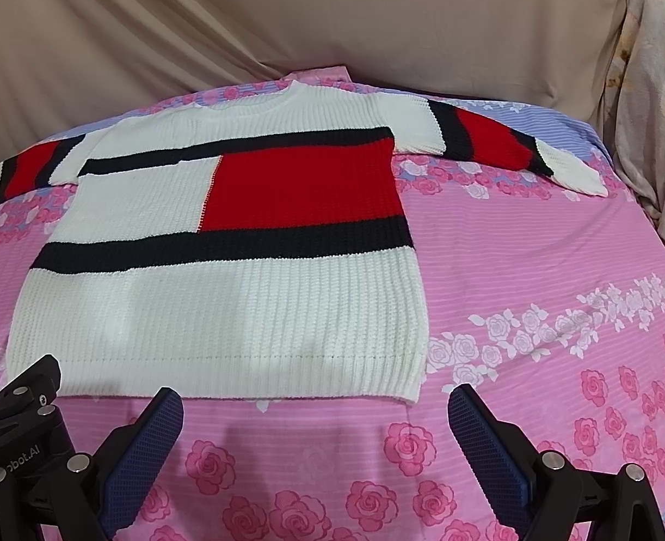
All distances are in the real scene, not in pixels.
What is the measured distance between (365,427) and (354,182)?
0.265 meters

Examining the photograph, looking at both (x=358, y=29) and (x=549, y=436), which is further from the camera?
(x=358, y=29)

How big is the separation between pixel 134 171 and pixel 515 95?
29.03 inches

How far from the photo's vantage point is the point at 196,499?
0.171m

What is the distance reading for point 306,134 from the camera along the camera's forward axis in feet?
1.481

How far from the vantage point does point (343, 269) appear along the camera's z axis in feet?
0.972

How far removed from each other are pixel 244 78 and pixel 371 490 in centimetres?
70.6

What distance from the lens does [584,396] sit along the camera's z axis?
215 millimetres

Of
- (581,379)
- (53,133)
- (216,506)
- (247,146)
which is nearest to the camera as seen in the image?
(216,506)

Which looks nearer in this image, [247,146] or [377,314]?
[377,314]

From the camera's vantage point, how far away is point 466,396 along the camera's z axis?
97 millimetres

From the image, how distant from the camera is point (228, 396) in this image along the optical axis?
22.0 cm

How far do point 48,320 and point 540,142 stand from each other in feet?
2.524

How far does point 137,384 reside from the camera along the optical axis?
22.3cm

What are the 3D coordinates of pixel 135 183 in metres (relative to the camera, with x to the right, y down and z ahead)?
(-0.256, -0.119, 0.376)

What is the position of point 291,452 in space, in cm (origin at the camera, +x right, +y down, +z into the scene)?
(-2.6, 12.0, 19.8)

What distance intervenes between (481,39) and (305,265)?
0.593 m

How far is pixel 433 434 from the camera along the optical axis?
20.6 cm

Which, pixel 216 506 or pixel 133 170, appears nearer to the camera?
pixel 216 506

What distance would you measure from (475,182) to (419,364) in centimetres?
28.9

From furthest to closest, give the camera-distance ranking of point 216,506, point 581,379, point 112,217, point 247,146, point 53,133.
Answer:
point 53,133 → point 247,146 → point 112,217 → point 581,379 → point 216,506

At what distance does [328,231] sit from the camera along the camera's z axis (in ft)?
1.066

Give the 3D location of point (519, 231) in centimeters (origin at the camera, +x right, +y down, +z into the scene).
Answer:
(22.2, -4.9, 35.3)
